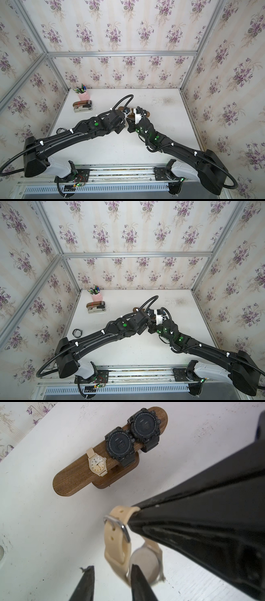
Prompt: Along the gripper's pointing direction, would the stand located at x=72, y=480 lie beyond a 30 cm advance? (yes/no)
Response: no

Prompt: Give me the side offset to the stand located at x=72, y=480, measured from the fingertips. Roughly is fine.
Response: left 8 cm

